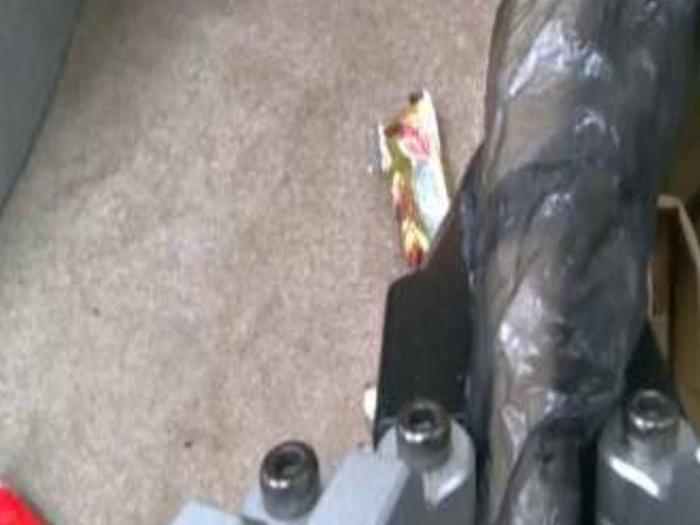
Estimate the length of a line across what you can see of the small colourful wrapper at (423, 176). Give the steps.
Physical size ≈ 5.2 cm
Edge pixels: (386, 183), (446, 172)
Size in pixels = √((446 − 386)² + (183 − 172)²) = 61 px
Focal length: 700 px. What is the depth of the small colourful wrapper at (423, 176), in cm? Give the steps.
Distance from the camera = focal length × physical size ÷ size in pixels = 700 × 5.2 ÷ 61 = 59.7 cm
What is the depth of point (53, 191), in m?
0.687
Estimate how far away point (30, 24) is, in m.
0.699
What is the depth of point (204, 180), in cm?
68.1
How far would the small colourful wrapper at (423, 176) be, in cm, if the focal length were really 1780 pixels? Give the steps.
Distance from the camera = focal length × physical size ÷ size in pixels = 1780 × 5.2 ÷ 61 = 151.7 cm
